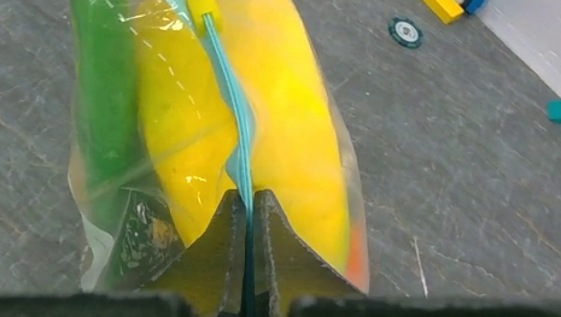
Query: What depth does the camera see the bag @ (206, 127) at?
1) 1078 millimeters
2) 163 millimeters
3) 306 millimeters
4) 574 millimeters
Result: 2)
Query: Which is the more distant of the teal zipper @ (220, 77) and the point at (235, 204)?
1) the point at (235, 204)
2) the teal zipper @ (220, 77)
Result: 2)
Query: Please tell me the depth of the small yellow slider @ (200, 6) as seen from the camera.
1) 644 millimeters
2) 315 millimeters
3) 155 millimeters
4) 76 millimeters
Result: 3)
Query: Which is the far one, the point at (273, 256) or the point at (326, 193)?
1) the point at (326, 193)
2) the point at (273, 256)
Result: 1)
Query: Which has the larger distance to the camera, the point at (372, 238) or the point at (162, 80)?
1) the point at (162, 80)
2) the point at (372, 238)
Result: 2)
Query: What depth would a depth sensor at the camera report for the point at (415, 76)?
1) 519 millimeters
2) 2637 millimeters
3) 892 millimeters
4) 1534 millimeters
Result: 1)
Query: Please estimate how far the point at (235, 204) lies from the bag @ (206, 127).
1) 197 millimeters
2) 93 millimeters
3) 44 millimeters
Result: 3)
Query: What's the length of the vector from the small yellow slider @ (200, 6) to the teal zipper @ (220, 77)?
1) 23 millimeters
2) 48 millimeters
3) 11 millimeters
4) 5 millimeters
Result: 1)
